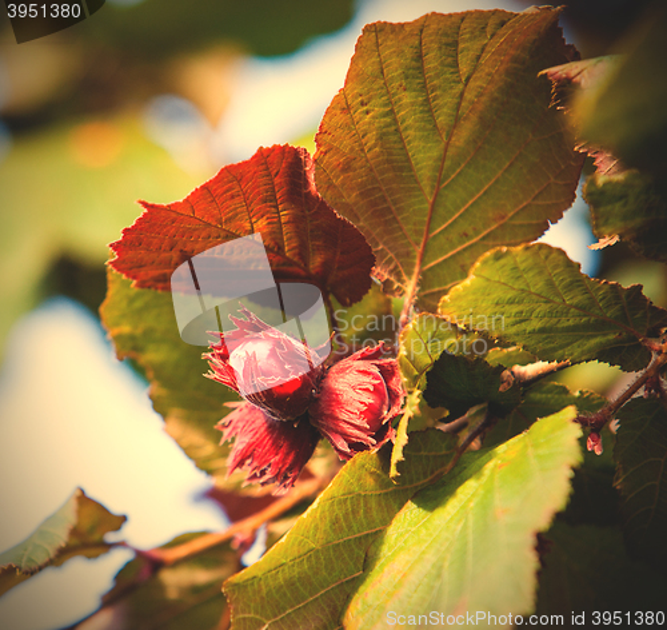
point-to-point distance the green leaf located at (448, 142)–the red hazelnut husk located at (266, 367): 8.2cm
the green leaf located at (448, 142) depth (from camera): 19.2cm
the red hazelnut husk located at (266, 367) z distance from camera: 17.9cm
